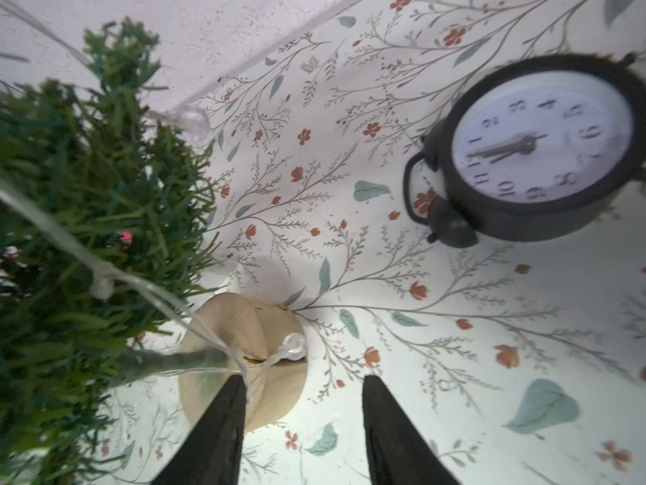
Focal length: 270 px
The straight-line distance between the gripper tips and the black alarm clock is 17 cm.
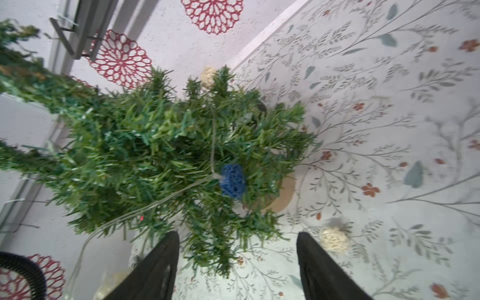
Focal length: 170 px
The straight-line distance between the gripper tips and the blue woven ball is 8 cm.
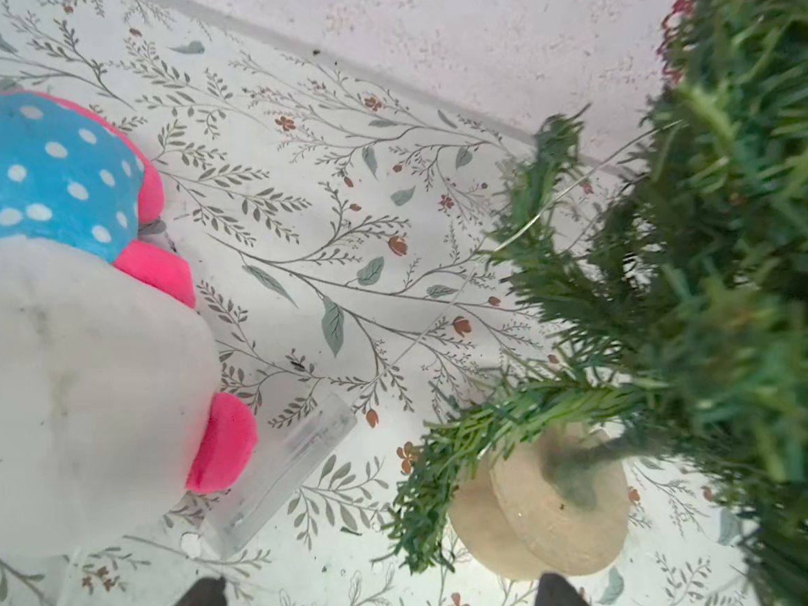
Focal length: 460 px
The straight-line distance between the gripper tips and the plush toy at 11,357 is 14 cm.
